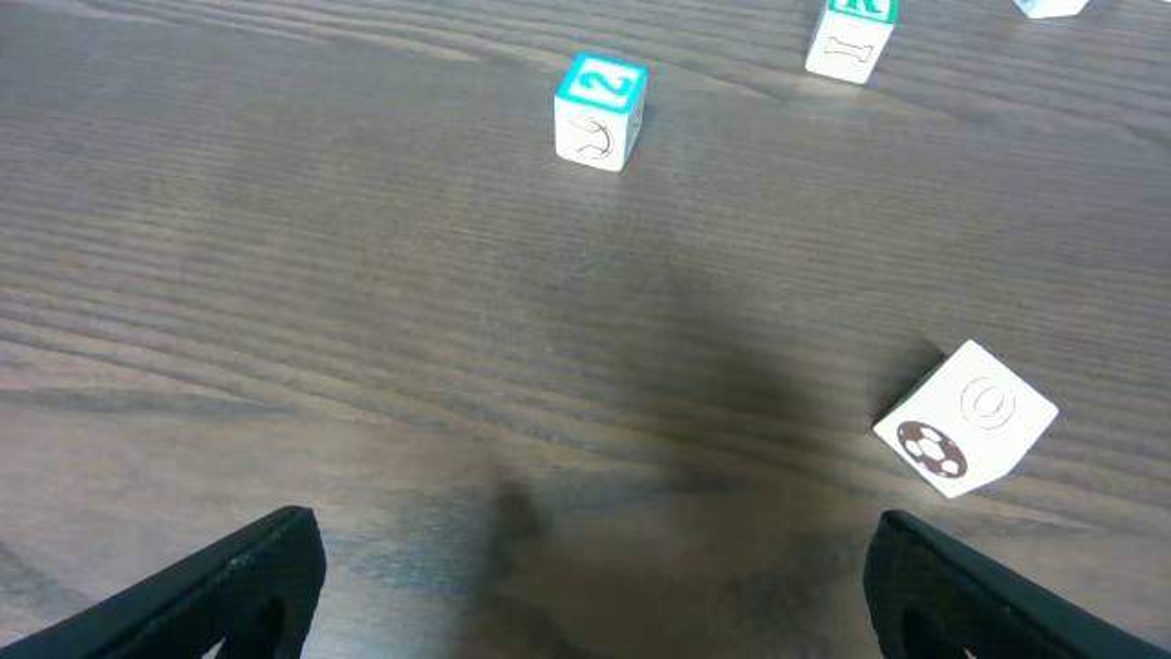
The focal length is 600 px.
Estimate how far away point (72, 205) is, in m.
0.231
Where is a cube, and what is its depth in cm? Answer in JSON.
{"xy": [970, 420], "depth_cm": 16.6}
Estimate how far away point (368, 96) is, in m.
0.265
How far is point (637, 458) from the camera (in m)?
0.188
